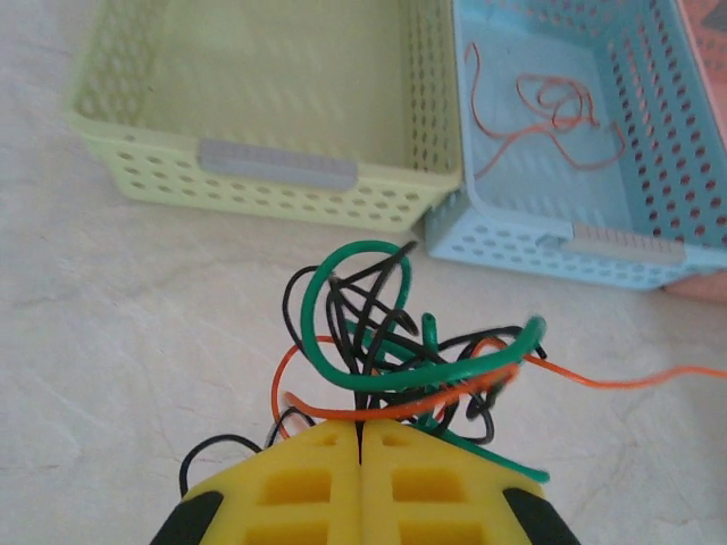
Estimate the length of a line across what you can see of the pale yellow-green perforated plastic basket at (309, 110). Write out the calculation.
True size ~ 20.7 cm
Edges: (68, 115), (458, 115)
Size in the image = 458 - 68 = 390 px
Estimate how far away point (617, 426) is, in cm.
30.6
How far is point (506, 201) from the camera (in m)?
0.35
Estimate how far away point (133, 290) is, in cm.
26.3
